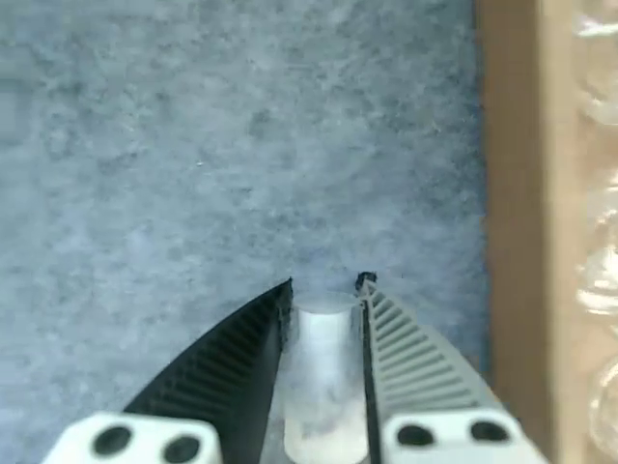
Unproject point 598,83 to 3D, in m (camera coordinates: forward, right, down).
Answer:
(0.104, 0.069, -0.036)

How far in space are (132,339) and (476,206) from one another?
107 millimetres

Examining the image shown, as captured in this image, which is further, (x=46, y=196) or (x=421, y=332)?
(x=46, y=196)

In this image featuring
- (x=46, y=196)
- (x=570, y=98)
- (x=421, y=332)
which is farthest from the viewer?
(x=46, y=196)

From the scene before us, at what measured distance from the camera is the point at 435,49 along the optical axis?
0.108m

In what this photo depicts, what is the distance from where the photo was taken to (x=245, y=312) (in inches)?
4.52

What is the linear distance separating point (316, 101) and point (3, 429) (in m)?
0.147

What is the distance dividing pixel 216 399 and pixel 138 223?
0.190 ft

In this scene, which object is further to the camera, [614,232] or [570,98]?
[614,232]

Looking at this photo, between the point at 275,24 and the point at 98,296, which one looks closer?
the point at 275,24

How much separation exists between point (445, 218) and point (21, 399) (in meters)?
0.144

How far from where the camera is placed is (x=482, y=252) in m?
0.118

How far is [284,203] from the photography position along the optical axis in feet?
0.391

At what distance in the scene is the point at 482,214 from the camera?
0.116 meters

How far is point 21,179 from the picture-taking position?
0.404ft

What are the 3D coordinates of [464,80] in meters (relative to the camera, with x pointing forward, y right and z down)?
(0.109, 0.039, -0.038)

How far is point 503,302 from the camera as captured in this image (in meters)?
0.106

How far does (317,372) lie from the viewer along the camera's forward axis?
12.0 centimetres

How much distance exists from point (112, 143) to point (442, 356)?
10.0 centimetres

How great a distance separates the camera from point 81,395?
0.455 ft

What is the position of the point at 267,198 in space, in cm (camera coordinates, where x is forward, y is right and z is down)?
(11.9, -1.1, -0.9)

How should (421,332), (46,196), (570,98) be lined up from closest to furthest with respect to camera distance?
(570,98)
(421,332)
(46,196)

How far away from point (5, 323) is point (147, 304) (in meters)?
0.047
